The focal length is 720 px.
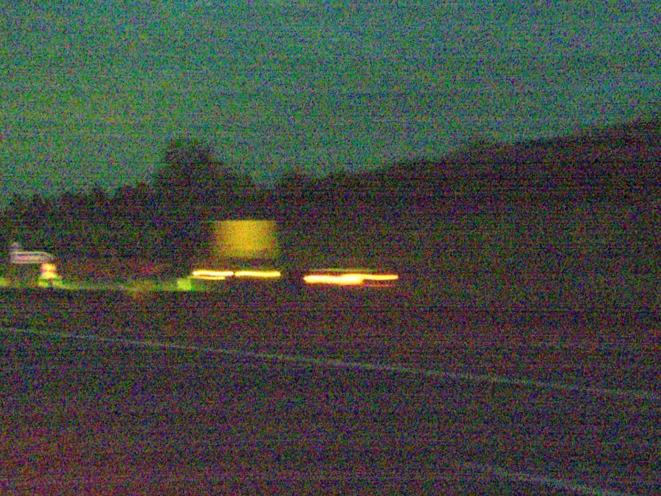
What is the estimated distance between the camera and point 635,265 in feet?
106

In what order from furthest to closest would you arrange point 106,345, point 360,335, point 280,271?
point 280,271
point 106,345
point 360,335

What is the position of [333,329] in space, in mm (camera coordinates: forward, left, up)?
(13025, -70, -1434)

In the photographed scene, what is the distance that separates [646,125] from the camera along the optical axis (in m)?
40.3

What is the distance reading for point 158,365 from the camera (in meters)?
11.6

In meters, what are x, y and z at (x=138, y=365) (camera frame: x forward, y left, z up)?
(11.72, 3.08, -1.83)

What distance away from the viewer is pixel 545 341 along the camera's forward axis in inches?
399

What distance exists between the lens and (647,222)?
35.4 metres

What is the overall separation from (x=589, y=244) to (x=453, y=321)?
84.7 ft

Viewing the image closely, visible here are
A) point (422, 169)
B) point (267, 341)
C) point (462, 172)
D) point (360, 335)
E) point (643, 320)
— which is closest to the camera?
point (643, 320)

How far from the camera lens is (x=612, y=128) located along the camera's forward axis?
4464 cm

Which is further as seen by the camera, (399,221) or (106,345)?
(399,221)

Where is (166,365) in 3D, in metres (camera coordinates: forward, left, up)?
(11.63, 2.61, -1.82)

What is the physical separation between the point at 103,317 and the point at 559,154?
106 feet

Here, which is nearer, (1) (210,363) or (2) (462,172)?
(1) (210,363)

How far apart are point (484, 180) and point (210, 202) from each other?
27.8 meters

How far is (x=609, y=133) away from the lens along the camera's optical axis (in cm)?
4017

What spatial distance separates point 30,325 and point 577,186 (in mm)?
33872

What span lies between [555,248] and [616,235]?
3.11m

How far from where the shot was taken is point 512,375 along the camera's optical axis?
31.5 ft

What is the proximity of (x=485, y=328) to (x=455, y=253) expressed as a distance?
30.6 m

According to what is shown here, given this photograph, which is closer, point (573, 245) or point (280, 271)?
point (280, 271)

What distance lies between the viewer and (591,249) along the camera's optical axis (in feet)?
115
